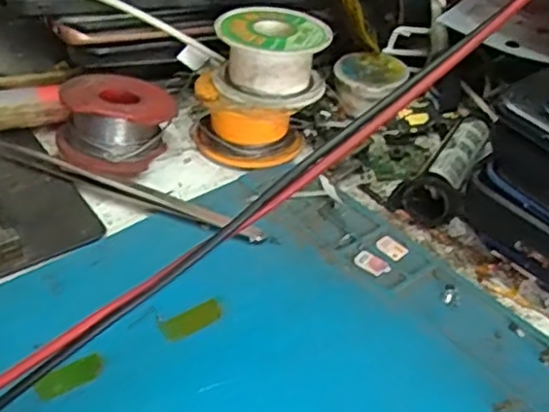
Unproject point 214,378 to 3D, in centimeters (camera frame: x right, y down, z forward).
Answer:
(-2.0, 5.8, 23.2)

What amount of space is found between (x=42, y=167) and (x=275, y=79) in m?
0.11

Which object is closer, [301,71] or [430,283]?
[430,283]

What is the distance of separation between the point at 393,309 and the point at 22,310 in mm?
138

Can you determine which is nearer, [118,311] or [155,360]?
[118,311]

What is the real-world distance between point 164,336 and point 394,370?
3.22 inches

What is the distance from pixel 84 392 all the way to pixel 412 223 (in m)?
0.16

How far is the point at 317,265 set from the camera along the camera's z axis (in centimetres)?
27.8

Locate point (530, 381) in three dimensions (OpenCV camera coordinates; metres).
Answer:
(0.089, 0.061, 0.240)

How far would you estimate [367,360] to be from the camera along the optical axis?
24.2 cm

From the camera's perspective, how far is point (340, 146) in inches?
8.96

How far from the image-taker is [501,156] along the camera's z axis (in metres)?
0.27

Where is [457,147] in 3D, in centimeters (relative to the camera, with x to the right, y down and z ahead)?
(8.4, -2.7, 31.6)

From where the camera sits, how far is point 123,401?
22.2 centimetres

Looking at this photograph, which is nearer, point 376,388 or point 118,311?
point 118,311

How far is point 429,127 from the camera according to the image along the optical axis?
0.36 meters

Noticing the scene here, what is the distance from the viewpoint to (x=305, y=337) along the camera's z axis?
24.8 cm

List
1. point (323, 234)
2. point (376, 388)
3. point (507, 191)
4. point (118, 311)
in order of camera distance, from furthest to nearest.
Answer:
1. point (323, 234)
2. point (507, 191)
3. point (376, 388)
4. point (118, 311)

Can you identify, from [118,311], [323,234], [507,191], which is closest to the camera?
[118,311]

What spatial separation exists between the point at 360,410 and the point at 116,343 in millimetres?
87

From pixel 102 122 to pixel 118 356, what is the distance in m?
0.12

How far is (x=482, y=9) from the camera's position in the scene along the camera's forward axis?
1.209 feet

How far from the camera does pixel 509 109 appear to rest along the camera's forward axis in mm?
254
